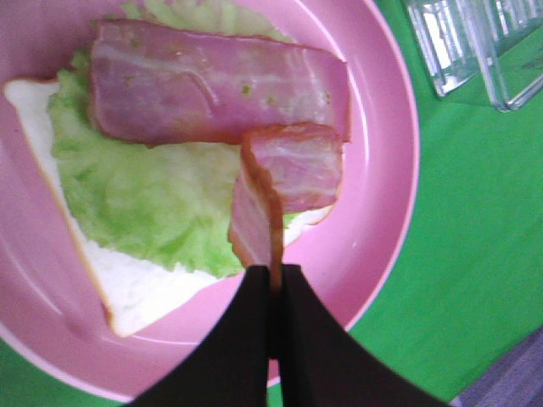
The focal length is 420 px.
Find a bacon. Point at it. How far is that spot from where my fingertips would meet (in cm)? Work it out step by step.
Where the fingertips would meet: pixel (269, 294), depth ≈ 12.1 cm
Bacon: pixel (168, 85), depth ≈ 15.9 cm
Forward = object depth − fingertip depth = 15.9 − 12.1 = 3.8 cm
Right of the fingertips ≈ -3.8 cm
Down from the fingertips ≈ -6.9 cm
Distance = √(forward² + right² + down²) = √(3.8² + (-3.8)² + (-6.9)²) = 8.7 cm
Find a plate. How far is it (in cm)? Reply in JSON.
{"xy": [53, 322], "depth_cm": 16.7}
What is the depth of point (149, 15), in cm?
15.6
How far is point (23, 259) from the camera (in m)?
0.162
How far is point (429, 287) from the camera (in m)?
0.289
